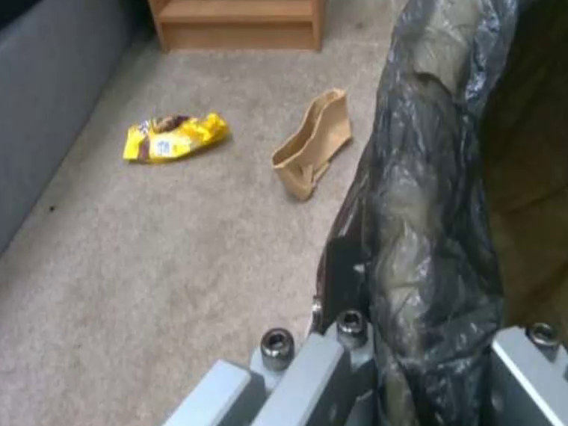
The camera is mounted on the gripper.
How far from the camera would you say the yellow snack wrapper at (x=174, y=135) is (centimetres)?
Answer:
approx. 66.4 centimetres
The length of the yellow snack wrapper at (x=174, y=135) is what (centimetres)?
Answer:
approx. 18.9 centimetres
